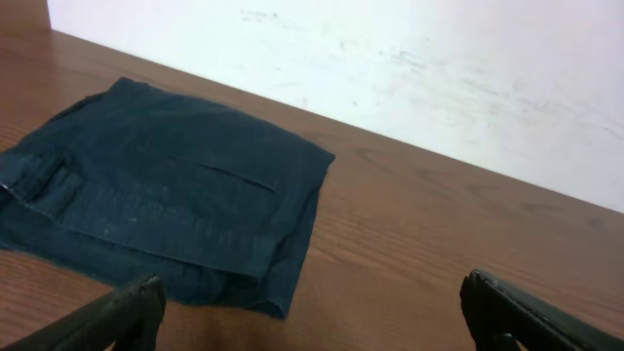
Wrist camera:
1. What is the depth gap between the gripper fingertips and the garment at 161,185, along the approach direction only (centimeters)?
16.9cm
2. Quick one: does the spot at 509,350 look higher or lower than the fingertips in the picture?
lower
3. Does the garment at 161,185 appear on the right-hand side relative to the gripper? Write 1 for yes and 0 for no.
0
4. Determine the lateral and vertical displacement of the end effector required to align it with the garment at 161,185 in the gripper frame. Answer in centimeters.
left: 13.1cm, then down: 5.5cm
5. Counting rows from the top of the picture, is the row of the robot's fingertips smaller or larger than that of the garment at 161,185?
larger
